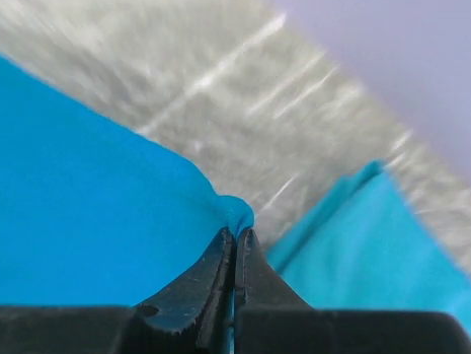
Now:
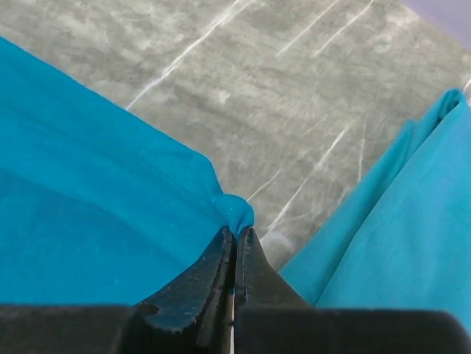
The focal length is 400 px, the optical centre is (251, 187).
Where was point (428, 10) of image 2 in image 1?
[370, 87]
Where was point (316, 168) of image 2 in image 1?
[265, 207]
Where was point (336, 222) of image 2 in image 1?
[276, 252]
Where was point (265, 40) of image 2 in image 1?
[237, 102]
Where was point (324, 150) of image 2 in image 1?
[273, 193]
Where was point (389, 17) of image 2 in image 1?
[338, 91]
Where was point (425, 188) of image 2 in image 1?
[346, 233]
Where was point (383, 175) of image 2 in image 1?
[316, 219]
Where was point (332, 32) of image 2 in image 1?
[292, 100]
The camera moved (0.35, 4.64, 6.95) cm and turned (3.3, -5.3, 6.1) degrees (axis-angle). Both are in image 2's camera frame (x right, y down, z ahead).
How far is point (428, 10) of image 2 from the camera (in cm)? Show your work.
Match in image 1: (370, 87)
Lens distortion: small
Corrected for the turn = (370, 87) rotated by (-3.3, 5.3, -6.1) degrees = (399, 94)
Shift in y = 94 − 10 = 84 px
Pixels from centre = 94 − 187 = -93 px
Depth = (focal length × move down − pixels from centre × move ahead) ÷ shift = (400 × 4.64 − (-93) × 6.95) ÷ 84 = (1856 − (-646.35)) ÷ 84 = 2502.35 ÷ 84 = 29.8 cm
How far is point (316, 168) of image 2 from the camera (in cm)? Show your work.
Match in image 1: (265, 207)
Lens distortion: small
Corrected for the turn = (265, 207) rotated by (-3.3, 5.3, -6.1) degrees = (306, 227)
Shift in y = 227 − 168 = 59 px
Pixels from centre = 227 − 187 = 40 px
Depth = (focal length × move down − pixels from centre × move ahead) ÷ shift = (400 × 4.64 − 40 × 6.95) ÷ 59 = (1856 − 278) ÷ 59 = 1578 ÷ 59 = 26.7 cm
